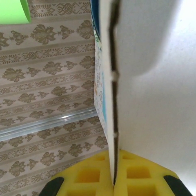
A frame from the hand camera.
Comparing how far the spot at pixel (91, 94) and the spot at pixel (68, 38) are from the camera, the farther is the spot at pixel (91, 94).
By my estimate, the spot at pixel (114, 173) is 6.5 centimeters from the camera.
A string stretched from the spot at pixel (68, 38) to the spot at pixel (91, 94) would measure 34.8 centimeters.
From the spot at pixel (97, 124) to the spot at pixel (94, 46) it is 46.1 centimeters.
From the viewpoint of this photo, the spot at pixel (97, 124) is 90.0 centimeters away.
Of the spot at pixel (94, 46) and the spot at pixel (25, 115), the lower depth value goes to the spot at pixel (94, 46).
